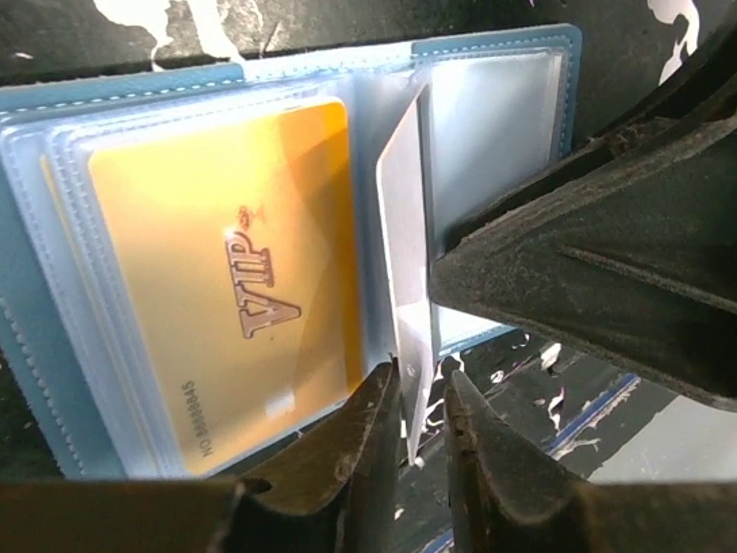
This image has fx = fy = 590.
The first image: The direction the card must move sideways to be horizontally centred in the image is right.
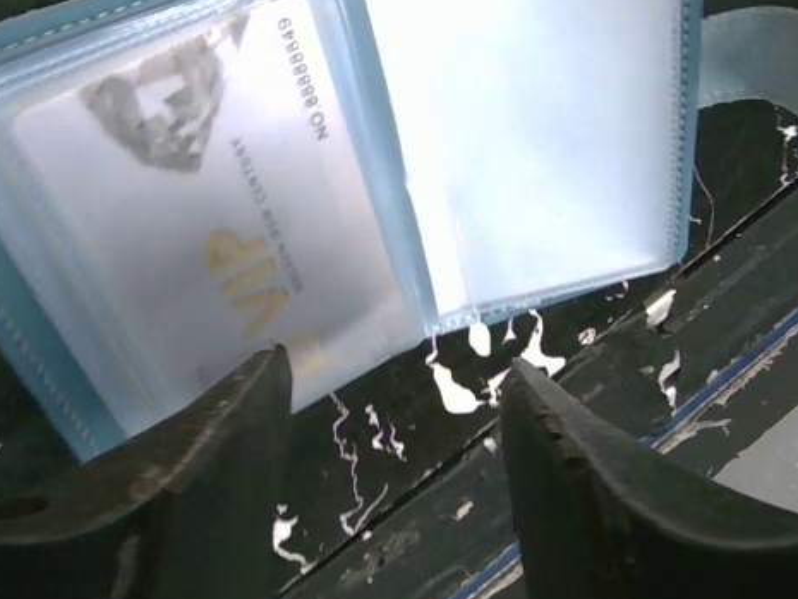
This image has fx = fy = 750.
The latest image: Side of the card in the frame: left.
